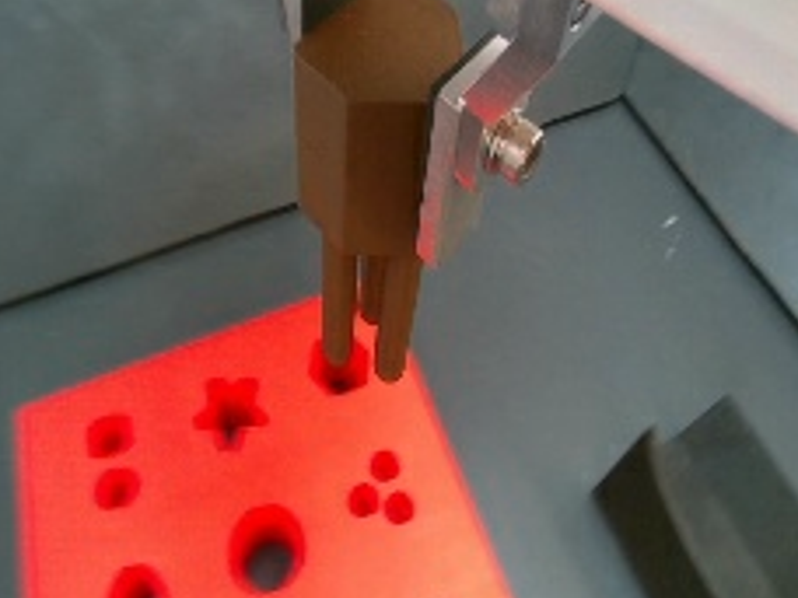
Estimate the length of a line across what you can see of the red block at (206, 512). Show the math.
True span ≈ 24.7 cm
Endpoints: (22, 512), (474, 512)
Span in the image = 474 - 22 = 452 px
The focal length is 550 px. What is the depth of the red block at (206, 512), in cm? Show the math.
Depth = focal length * true span / span in the image = 550 * 24.7 / 452 = 30.1 cm
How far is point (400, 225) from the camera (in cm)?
14.6
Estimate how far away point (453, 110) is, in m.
0.112
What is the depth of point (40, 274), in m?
0.404
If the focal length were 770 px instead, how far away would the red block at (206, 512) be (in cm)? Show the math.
Depth = focal length * true span / span in the image = 770 * 24.7 / 452 = 42.1 cm
